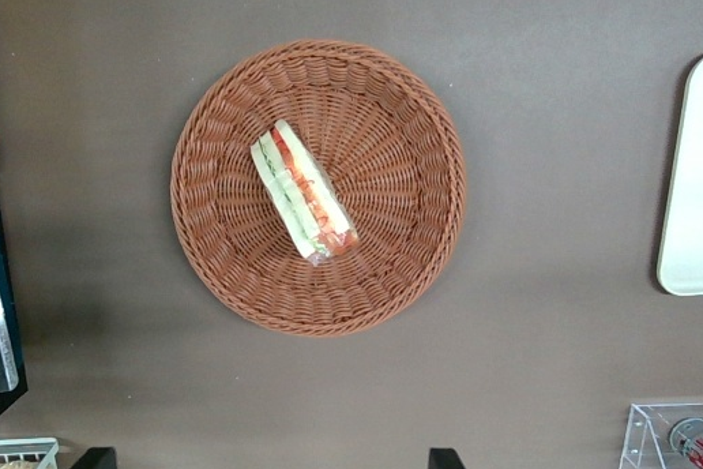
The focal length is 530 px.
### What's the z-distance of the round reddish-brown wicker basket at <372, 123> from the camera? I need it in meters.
roughly 0.545 meters

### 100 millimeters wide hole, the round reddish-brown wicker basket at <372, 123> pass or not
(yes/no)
no

